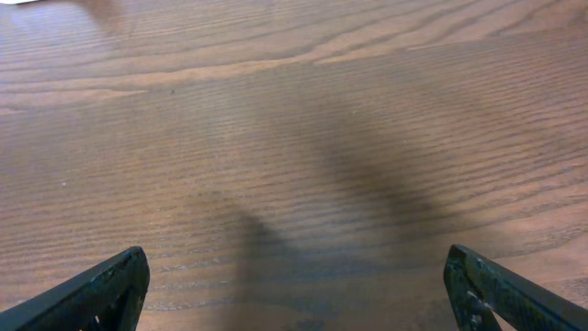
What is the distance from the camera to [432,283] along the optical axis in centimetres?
14.7

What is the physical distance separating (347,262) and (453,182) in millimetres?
80

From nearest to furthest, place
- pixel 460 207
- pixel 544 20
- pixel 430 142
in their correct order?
pixel 460 207 < pixel 430 142 < pixel 544 20

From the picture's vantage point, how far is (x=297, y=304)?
0.15 meters

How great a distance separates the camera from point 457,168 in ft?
0.59

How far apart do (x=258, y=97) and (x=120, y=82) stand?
126 mm

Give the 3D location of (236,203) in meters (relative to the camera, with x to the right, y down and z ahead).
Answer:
(-0.033, 0.024, 0.181)

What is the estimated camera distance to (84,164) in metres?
0.21

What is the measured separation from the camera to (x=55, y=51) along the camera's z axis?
29.0 centimetres

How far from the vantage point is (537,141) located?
184 mm

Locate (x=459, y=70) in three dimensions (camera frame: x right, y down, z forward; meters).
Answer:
(0.127, -0.071, 0.224)

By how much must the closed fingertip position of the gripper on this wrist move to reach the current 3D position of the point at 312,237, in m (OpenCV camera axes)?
(0.012, 0.006, 0.070)

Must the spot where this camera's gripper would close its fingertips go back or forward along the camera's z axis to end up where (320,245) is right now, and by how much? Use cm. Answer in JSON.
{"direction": "forward", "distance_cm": 6.7}

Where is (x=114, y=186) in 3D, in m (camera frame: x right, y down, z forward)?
(-0.117, 0.015, 0.196)

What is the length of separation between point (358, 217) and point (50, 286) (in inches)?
6.92

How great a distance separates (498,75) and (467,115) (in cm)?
4.9

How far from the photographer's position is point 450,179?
17.6 centimetres

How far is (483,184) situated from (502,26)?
0.16 m

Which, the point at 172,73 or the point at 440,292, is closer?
the point at 440,292

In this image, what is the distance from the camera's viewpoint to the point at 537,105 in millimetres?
199

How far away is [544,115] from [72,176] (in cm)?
32.0

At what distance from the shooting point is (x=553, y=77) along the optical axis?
0.692 ft

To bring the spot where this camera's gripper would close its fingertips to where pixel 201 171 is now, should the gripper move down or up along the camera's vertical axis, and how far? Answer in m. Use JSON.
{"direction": "up", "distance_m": 0.030}

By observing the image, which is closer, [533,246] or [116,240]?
[533,246]

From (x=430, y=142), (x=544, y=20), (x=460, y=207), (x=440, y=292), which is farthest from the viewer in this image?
(x=544, y=20)

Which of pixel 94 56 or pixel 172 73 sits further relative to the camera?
pixel 94 56

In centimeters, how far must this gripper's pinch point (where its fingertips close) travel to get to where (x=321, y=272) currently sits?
6.5
